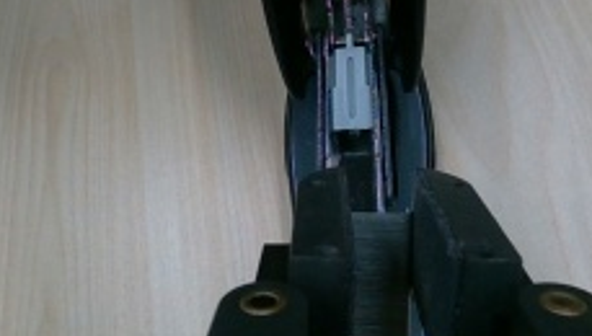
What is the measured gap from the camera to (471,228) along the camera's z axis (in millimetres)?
81

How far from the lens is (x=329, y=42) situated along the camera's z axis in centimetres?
17.9

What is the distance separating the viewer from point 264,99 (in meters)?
0.227

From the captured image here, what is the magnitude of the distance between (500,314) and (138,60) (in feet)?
0.671

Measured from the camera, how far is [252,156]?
0.714 feet

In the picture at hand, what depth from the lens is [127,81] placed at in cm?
24.0

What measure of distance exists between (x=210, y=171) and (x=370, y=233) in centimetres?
12.3

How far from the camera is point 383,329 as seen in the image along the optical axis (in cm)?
10.8

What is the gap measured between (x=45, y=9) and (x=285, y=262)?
8.84 inches

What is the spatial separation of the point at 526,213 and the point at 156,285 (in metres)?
0.133

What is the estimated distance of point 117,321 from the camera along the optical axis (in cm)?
20.1

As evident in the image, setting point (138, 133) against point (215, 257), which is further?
point (138, 133)

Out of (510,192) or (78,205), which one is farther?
(78,205)

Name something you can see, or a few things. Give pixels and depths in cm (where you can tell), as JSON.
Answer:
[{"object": "staple strip", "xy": [378, 308], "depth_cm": 10.7}, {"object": "unloaded channel", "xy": [358, 182]}]

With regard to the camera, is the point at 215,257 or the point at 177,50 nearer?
the point at 215,257

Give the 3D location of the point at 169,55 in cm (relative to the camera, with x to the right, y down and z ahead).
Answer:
(-5.3, -4.7, 24.2)

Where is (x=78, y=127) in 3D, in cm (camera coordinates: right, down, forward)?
(-8.8, -1.6, 23.5)

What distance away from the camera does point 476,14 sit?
22.6 cm
